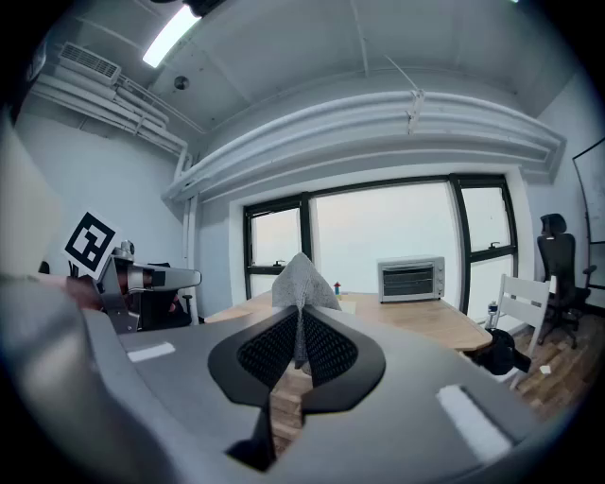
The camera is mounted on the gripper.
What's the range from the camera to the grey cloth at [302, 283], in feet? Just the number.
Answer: 0.4
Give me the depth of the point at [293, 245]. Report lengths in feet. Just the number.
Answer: 5.6
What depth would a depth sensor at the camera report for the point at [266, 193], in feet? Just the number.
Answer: 5.0
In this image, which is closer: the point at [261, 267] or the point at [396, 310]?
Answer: point at [396, 310]
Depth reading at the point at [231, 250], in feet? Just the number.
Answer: 5.4
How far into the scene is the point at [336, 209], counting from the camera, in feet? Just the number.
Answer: 5.1
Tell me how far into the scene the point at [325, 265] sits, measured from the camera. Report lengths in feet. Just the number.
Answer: 5.1
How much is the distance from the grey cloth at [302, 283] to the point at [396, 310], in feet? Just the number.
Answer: 2.8
